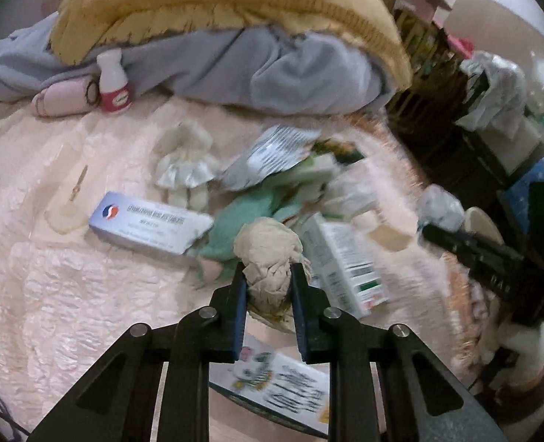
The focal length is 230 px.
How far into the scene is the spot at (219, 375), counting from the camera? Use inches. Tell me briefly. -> The distance from the camera to the spot at (219, 375) is 4.8 inches.
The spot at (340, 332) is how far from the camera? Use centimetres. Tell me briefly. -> From where the picture was taken, the spot at (340, 332) is about 6.6 centimetres away.
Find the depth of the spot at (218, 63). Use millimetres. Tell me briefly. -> The range from the camera to the spot at (218, 63) is 257 millimetres.
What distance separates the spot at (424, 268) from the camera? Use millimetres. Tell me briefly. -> The spot at (424, 268) has a depth from the camera of 236 millimetres.
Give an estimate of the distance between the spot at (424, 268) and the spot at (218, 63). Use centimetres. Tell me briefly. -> From the spot at (424, 268) to the spot at (218, 63) it is 38.7 centimetres.
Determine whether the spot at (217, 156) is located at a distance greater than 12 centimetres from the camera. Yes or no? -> Yes.
